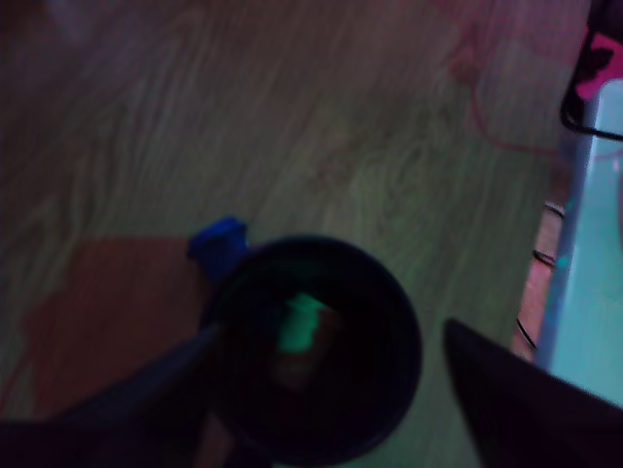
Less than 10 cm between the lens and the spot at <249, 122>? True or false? false
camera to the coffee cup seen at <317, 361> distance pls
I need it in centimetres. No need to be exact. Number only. 22
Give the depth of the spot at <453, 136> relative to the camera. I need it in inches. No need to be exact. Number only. 12
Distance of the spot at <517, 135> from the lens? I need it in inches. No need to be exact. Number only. 13
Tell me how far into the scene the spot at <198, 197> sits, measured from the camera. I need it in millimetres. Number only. 272
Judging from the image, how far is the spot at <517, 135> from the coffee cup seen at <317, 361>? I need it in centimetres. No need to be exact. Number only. 22
